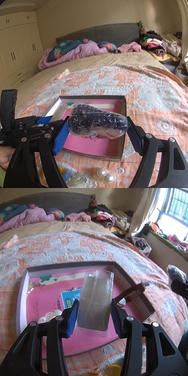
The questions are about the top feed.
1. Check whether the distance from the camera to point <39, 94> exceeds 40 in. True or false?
false
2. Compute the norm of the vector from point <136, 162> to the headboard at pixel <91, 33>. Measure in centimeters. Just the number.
218.9
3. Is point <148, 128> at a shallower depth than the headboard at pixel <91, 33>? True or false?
true
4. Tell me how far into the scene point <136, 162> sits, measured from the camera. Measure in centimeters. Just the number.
14.5
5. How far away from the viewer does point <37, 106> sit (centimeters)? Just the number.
41.7
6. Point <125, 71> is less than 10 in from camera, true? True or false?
false
